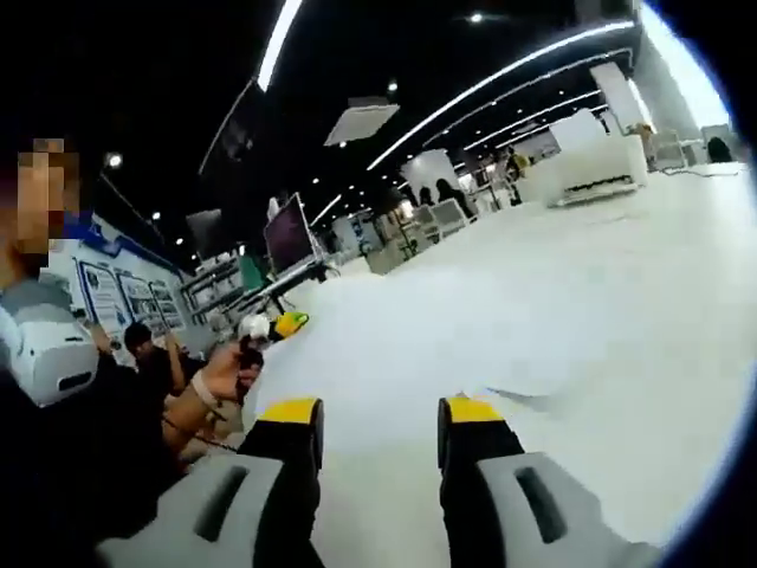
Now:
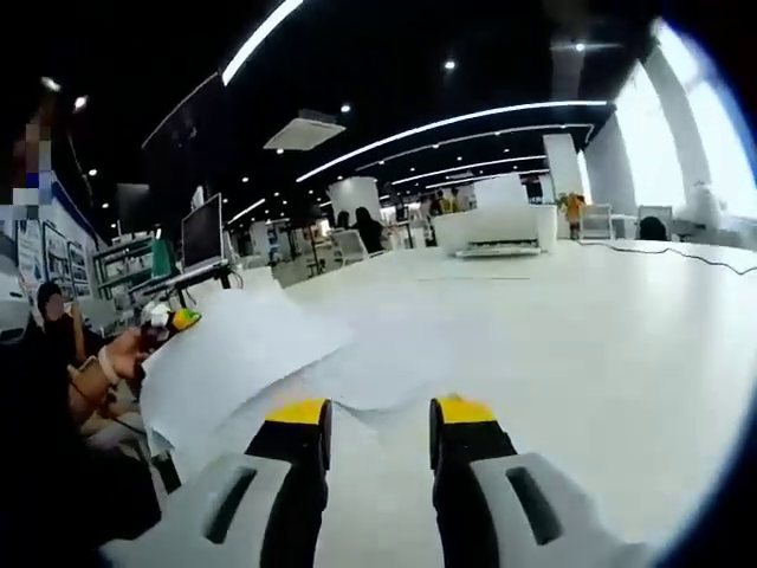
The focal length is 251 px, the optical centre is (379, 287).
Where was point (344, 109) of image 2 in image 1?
[392, 87]
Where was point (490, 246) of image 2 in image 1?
[586, 190]
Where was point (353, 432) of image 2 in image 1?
[526, 426]
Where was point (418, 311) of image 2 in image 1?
[547, 267]
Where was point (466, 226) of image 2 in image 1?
[559, 172]
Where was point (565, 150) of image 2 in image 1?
[616, 80]
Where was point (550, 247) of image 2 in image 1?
[644, 181]
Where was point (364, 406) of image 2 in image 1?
[532, 389]
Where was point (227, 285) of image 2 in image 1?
[325, 282]
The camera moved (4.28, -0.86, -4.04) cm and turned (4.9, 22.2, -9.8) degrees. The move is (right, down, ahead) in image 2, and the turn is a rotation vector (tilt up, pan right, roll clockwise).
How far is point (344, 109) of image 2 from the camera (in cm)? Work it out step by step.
In image 1: (392, 87)
Lens distortion: too large to triangulate
Depth ≈ 265.8 cm
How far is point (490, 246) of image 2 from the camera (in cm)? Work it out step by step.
In image 1: (586, 190)
Lens distortion: too large to triangulate
Depth ≈ 77.0 cm
